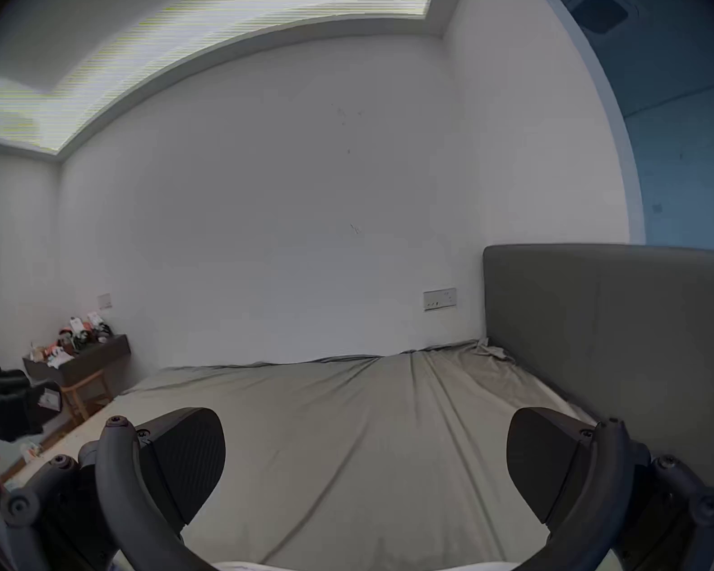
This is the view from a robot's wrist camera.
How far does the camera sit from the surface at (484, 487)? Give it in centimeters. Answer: 41.1 cm from the camera.
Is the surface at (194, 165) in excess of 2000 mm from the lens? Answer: No.
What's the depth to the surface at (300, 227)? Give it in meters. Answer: Close to 1.208 m.
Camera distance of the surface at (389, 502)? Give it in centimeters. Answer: About 42.9 cm.
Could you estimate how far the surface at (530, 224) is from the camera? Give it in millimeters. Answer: I'd estimate 863 mm.
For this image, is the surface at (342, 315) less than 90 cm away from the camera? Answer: No.
